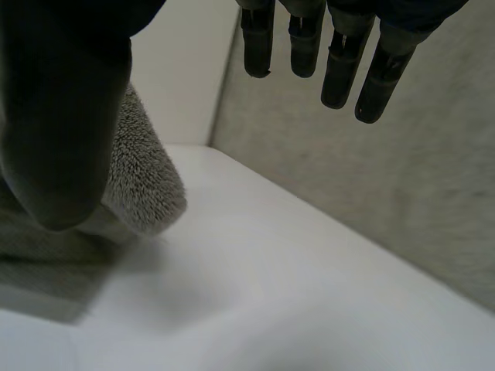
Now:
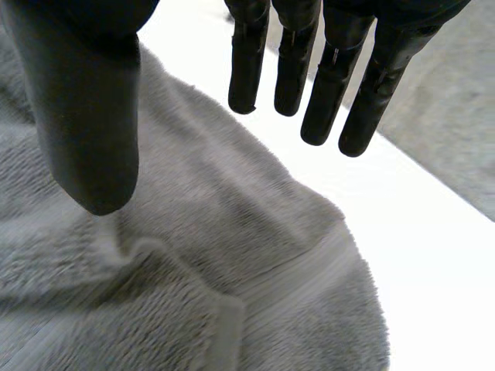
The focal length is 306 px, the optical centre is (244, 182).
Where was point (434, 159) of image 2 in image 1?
[434, 263]
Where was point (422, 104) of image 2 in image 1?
[404, 206]
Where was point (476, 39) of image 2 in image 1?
[434, 140]
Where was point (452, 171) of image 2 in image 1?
[458, 275]
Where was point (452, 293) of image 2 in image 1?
out of view
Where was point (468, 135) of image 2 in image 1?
[461, 234]
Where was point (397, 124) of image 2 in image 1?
[385, 228]
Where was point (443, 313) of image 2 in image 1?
out of view
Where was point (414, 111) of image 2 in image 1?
[398, 214]
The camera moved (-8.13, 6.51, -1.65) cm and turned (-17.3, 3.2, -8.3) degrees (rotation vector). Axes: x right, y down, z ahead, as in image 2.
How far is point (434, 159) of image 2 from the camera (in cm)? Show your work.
Match in image 1: (434, 263)
Lens distortion: small
With the camera's turn undone = (434, 263) rotated by (17.3, -3.2, 8.3) degrees = (397, 191)
Disparity in x = 397 - 434 = -37 px
Pixels from centre = 397 - 244 = 153 px
Depth = (focal length * move right - pixels from centre * move ahead) / disparity = (306 * (-8.13) - 153 * (-1.65)) / (-37) = (-2487.78 - (-252.45)) / (-37) = -2235.33 / (-37) = 60.4 cm
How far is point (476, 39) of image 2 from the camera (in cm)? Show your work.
Match in image 1: (434, 140)
Lens distortion: small
With the camera's turn undone = (434, 140) rotated by (17.3, -3.2, 8.3) degrees = (435, 72)
Disparity in x = 435 - 476 = -41 px
Pixels from centre = 435 - 244 = 191 px
Depth = (focal length * move right - pixels from centre * move ahead) / disparity = (306 * (-8.13) - 191 * (-1.65)) / (-41) = (-2487.78 - (-315.15)) / (-41) = -2172.63 / (-41) = 53.0 cm
